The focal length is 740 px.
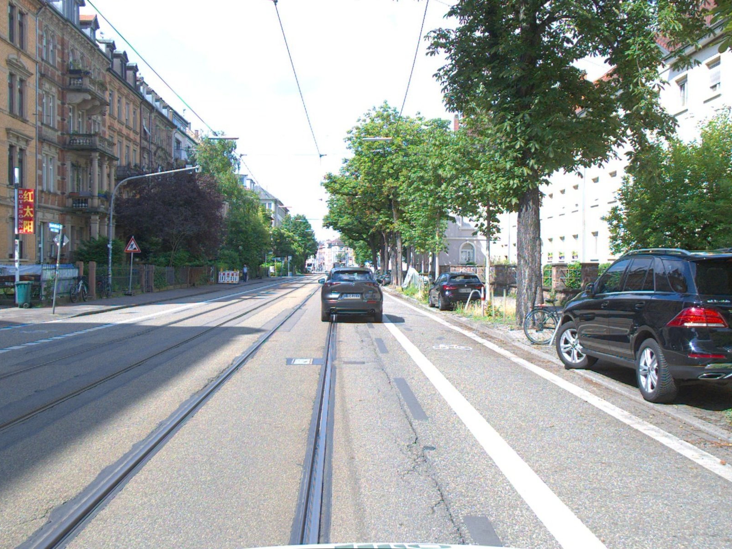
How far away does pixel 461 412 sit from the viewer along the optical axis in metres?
7.89

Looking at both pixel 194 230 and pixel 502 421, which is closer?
pixel 502 421

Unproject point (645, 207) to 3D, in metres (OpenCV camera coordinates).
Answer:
(9.50, -2.18, 25.27)

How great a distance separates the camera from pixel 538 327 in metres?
15.3

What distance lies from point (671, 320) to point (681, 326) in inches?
11.7

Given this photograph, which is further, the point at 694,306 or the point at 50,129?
the point at 50,129

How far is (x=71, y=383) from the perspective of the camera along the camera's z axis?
31.3 ft

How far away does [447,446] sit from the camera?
644cm

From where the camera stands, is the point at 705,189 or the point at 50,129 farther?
the point at 50,129

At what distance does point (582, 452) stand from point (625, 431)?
1043 mm

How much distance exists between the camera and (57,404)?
27.5 ft

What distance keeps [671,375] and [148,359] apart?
7821 millimetres

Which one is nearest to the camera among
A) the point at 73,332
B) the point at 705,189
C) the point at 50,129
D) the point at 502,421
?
the point at 502,421

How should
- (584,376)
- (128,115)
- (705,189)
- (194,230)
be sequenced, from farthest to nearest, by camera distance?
(128,115) > (194,230) > (705,189) > (584,376)

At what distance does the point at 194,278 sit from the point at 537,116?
4374 cm

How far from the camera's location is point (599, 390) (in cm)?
962

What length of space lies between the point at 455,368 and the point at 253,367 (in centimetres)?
311

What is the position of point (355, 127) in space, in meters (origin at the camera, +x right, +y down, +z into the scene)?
(-0.79, -10.75, 56.69)

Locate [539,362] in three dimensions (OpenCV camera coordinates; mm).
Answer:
(2903, 1403, 12398)

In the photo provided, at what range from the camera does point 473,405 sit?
833 cm

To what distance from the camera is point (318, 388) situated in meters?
9.37

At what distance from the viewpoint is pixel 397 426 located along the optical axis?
7.08m

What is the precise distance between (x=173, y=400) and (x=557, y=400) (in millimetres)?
4462
